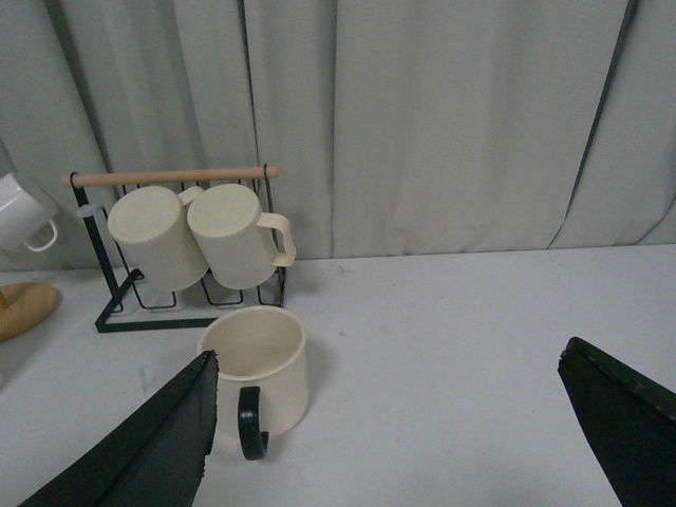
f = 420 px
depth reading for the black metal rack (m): 0.424
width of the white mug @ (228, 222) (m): 0.087
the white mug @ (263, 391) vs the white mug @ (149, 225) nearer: white mug @ (263, 391)
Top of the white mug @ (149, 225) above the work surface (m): 0.173
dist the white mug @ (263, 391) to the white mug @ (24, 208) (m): 0.370
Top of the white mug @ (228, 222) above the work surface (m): 0.171
